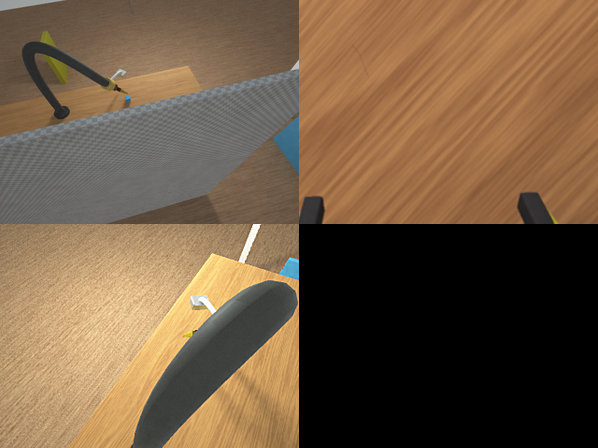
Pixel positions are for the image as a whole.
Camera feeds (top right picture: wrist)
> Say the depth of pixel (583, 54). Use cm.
Maybe 14.4 cm.
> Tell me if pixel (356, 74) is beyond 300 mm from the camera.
no
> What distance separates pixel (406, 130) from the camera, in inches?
Pixel (406, 130) sits about 5.4 in away.
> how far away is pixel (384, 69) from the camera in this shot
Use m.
0.139 m from the camera.
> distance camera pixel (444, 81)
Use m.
0.140 m or so.
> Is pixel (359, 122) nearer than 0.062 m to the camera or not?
no
